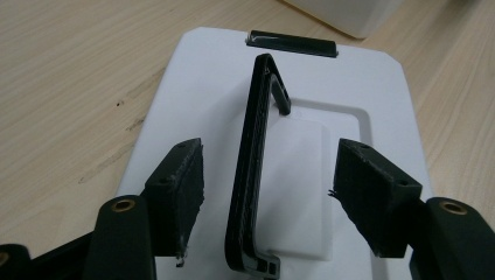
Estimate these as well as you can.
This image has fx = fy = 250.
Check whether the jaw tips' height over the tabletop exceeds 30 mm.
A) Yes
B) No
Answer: A
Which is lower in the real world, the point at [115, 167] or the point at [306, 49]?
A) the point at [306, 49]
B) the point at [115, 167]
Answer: B
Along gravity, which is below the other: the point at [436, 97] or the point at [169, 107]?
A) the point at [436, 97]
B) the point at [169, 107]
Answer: A
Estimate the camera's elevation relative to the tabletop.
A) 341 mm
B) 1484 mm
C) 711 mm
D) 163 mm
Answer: D
